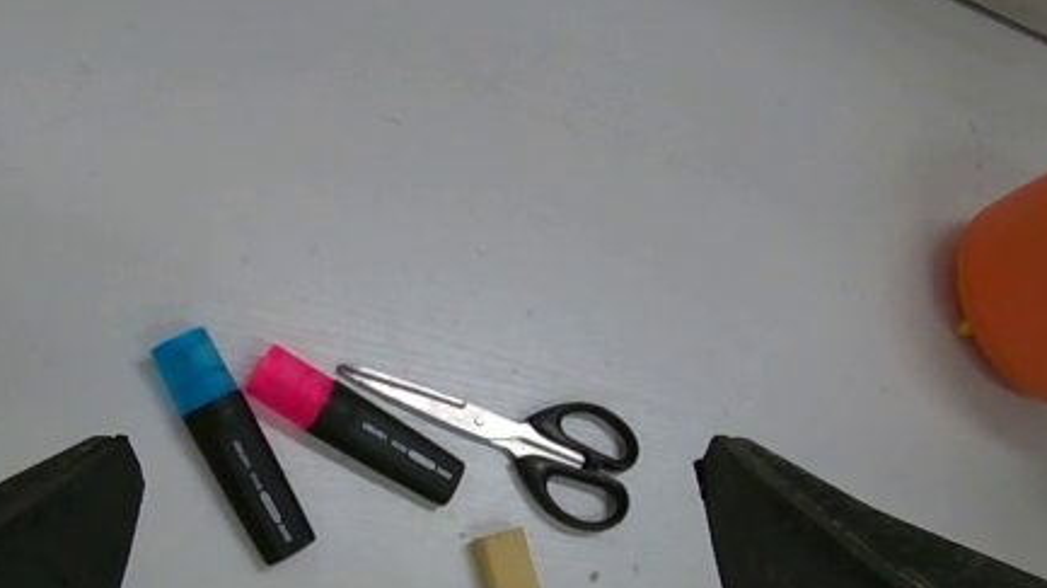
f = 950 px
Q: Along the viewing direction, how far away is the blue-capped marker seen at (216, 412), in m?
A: 0.393
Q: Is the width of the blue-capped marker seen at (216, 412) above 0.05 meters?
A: No
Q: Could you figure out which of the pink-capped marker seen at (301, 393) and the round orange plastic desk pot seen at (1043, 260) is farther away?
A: round orange plastic desk pot
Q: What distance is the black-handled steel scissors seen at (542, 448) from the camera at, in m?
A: 0.462
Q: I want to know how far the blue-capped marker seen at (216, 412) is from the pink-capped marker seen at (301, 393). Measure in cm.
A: 3.7
